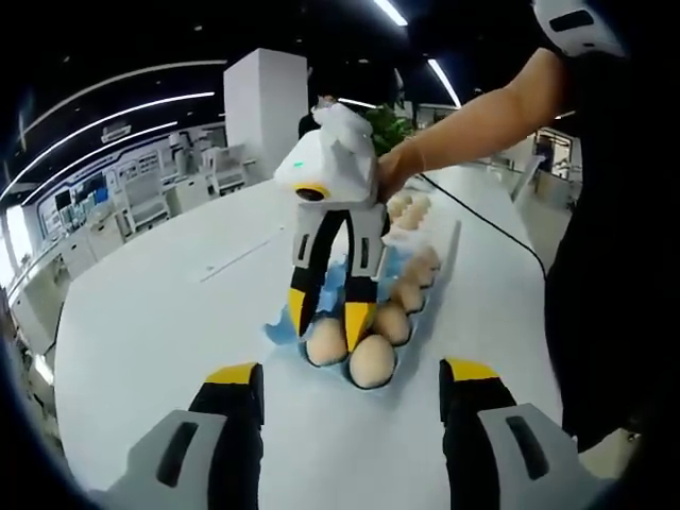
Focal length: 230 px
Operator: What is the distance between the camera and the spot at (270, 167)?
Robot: 2839 mm.
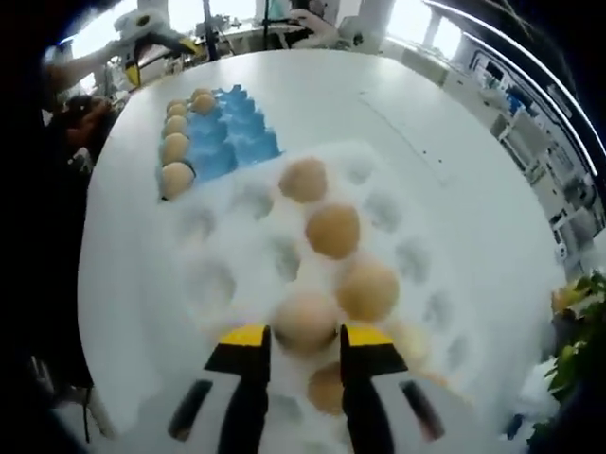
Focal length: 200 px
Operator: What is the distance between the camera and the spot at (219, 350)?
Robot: 76 mm.
